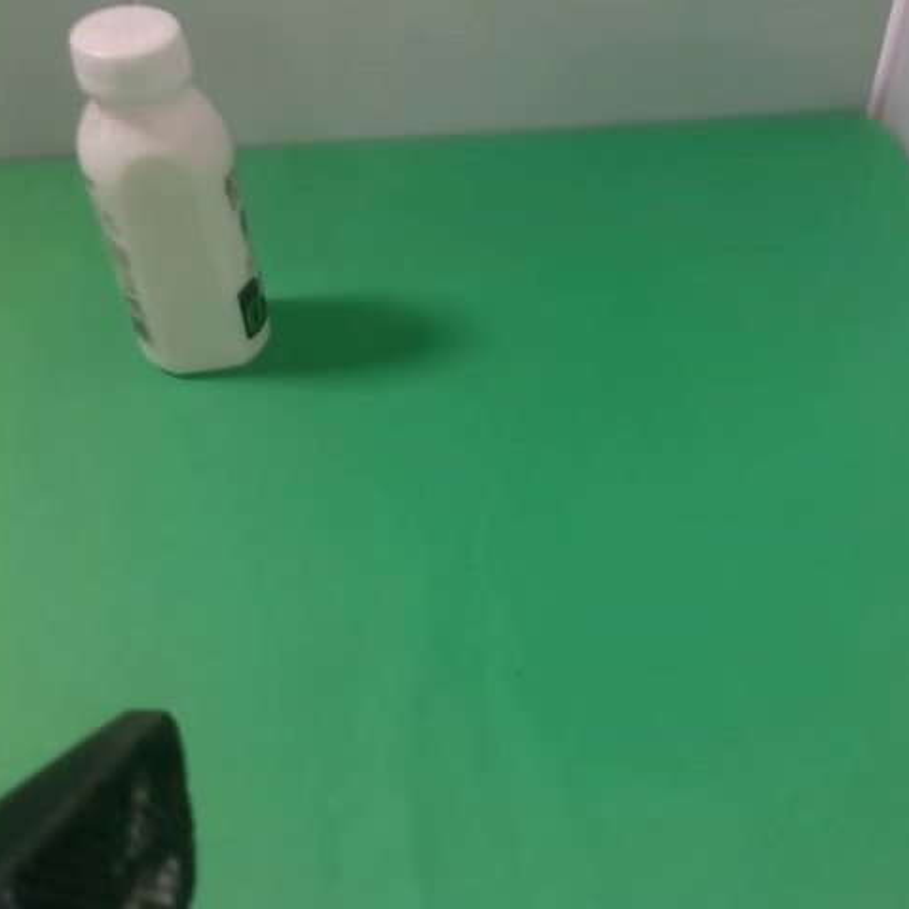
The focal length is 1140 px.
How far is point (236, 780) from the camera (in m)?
0.381
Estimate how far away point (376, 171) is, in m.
0.639
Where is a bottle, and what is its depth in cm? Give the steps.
Location: (154, 145)
Edges: (97, 211), (232, 166)
Apparent size = sqrt((232 - 97)**2 + (211 - 166)**2) = 142 px
Actual size ~ 5.5 cm
Distance from the camera = focal length * actual size / apparent size = 1140 * 5.5 / 142 = 44.2 cm
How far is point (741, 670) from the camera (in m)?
0.416
